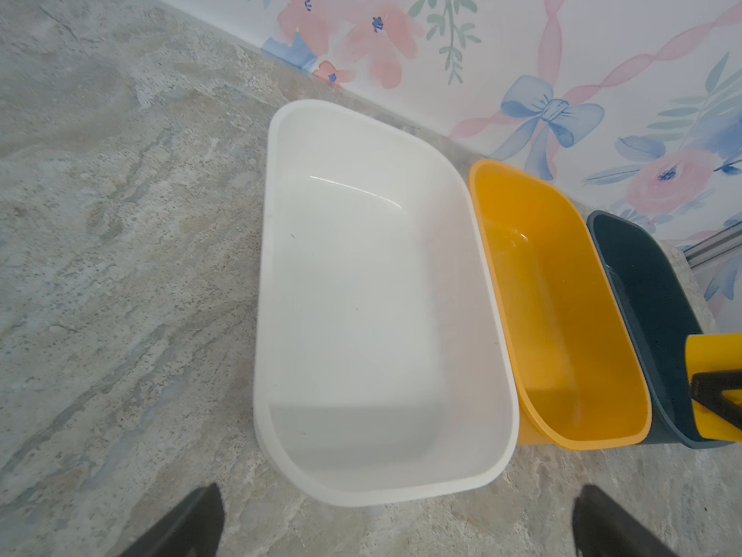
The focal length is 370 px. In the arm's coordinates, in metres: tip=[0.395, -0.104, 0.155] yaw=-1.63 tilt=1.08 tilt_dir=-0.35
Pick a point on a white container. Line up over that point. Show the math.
White container: pixel (385, 401)
Spot straight below the gripper: (270, 522)
Gap right in the image ≈ 0.068 m
Gap up in the image ≈ 0.070 m
Image right, in the arm's axes = (cos(yaw), sin(yaw)) = (cos(-1.63), sin(-1.63)) = (-0.059, -0.998)
Image up, in the arm's axes = (-sin(yaw), cos(yaw)) = (0.998, -0.059)
Move = gap right × image right + gap up × image up = 0.068 × (-0.059, -0.998) + 0.070 × (0.998, -0.059) = (0.066, -0.072) m
Goal = tip + move = (0.395, -0.104) + (0.066, -0.072) = (0.461, -0.176) m
Distance to move = √(0.066² + (-0.072)²) = 0.098 m
Lined up before moving (within 0.02 m)? 0.098 ≥ 0.02, so no
